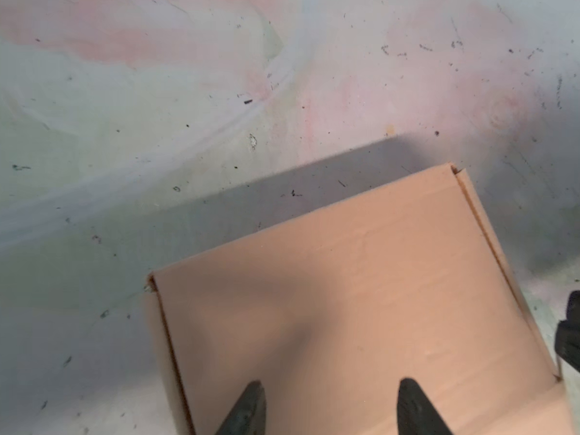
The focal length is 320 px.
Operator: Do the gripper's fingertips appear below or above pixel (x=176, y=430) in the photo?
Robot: In the photo, the gripper's fingertips are above pixel (x=176, y=430).
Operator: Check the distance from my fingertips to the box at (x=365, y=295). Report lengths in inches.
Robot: Measured at the fingertips, my distance to the box at (x=365, y=295) is 2.0 inches.
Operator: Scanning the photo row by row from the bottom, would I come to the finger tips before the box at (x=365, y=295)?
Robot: Yes.
